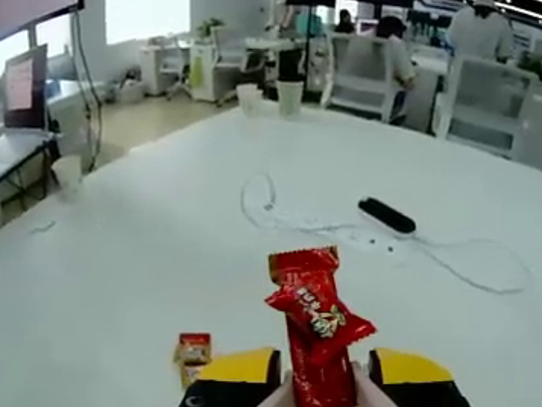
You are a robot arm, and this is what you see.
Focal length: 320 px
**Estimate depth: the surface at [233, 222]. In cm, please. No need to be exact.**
about 51 cm

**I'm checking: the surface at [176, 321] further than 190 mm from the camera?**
yes

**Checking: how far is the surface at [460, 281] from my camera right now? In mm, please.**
about 385 mm

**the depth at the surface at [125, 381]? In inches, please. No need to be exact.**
about 11 in

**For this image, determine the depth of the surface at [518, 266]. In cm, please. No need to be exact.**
about 40 cm

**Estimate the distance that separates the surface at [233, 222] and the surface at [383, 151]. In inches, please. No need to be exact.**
about 17 in

